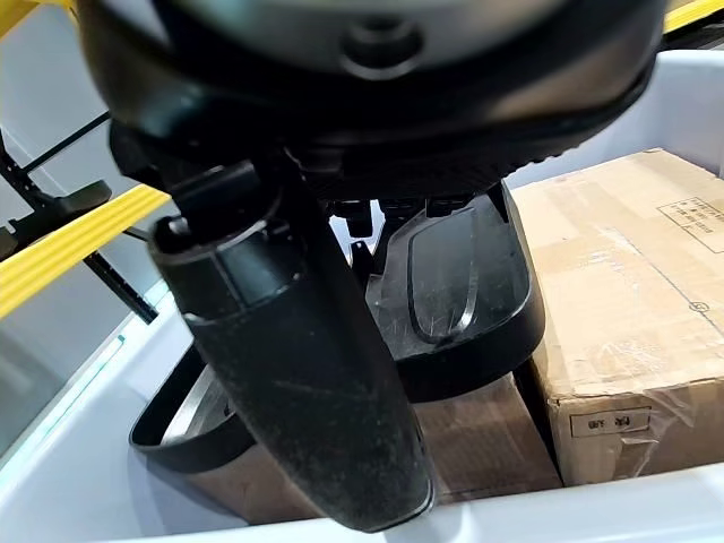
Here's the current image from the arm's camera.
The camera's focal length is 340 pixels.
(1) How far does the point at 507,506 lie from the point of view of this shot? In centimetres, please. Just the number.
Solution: 11.4
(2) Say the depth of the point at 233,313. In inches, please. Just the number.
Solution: 2.5
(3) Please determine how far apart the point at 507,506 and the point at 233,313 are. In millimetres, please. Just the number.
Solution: 113
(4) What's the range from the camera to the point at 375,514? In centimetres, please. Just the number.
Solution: 9.0
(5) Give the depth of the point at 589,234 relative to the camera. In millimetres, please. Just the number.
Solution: 315
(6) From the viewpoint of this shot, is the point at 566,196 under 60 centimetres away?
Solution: Yes
